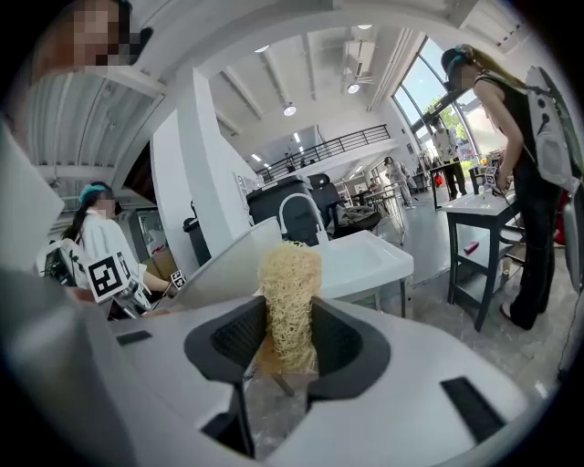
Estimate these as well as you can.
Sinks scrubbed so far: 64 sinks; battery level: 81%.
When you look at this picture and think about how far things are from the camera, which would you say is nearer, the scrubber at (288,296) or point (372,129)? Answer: the scrubber at (288,296)
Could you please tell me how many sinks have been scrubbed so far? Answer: So far, 64 sinks have been scrubbed.
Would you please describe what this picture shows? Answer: A dark gripper holds a beige, fibrous object near a white sink in a bright, high-ceilinged room where several people are standing or working.
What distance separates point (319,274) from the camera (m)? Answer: ~0.10 m
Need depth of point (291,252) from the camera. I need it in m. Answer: ~0.10 m
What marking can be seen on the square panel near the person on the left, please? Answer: A black-and-white blocky marker pattern
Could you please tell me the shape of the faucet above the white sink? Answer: A curved, hooked arch
